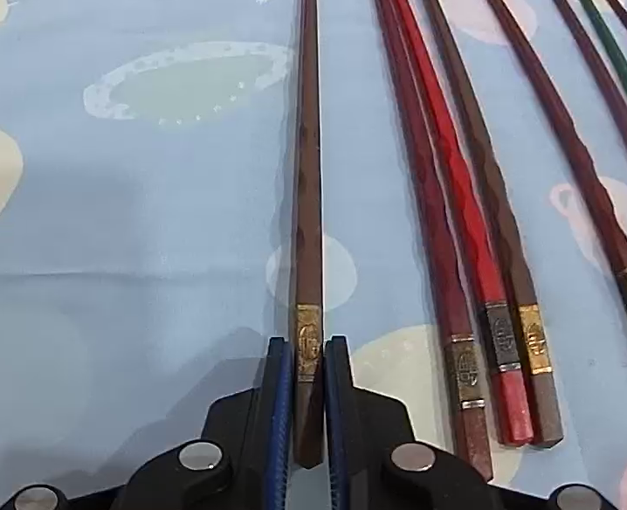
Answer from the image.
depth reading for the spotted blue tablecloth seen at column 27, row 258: 13.8 centimeters
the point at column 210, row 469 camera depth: 7.2 centimeters
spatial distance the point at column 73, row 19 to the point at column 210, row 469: 18.3 centimeters
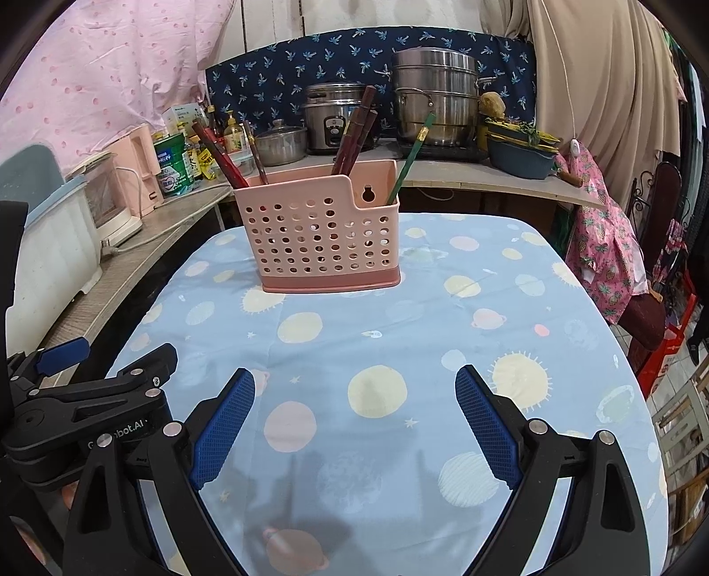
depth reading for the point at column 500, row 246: 39.7 centimeters
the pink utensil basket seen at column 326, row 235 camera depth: 29.8 centimeters
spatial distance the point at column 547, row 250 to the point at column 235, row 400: 49.1 centimeters
